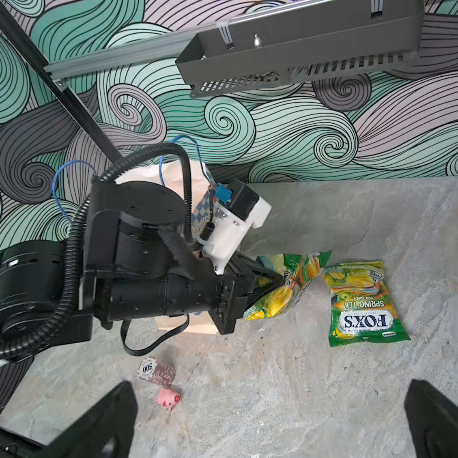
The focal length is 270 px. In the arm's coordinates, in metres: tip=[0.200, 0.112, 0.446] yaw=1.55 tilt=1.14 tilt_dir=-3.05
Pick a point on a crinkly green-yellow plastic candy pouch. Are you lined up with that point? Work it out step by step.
Crinkly green-yellow plastic candy pouch: pixel (284, 286)
Spot straight below the gripper: (335, 450)
Error right in the image ≈ -0.029 m
Error up in the image ≈ 0.163 m
Image right, in the arm's axes = (cos(yaw), sin(yaw)) = (cos(1.55), sin(1.55)) = (0.021, 1.000)
Image up, in the arm's axes = (-sin(yaw), cos(yaw)) = (-1.000, 0.021)
Move = error right × image right + error up × image up = -0.029 × (0.021, 1.000) + 0.163 × (-1.000, 0.021) = (-0.164, -0.026) m
New position = tip + move = (0.200, 0.112) + (-0.164, -0.026) = (0.036, 0.086) m
Length of the move = √((-0.164)² + (-0.026)²) = 0.166 m
Lined up (within 0.02 m)? 0.166 ≥ 0.02, so no
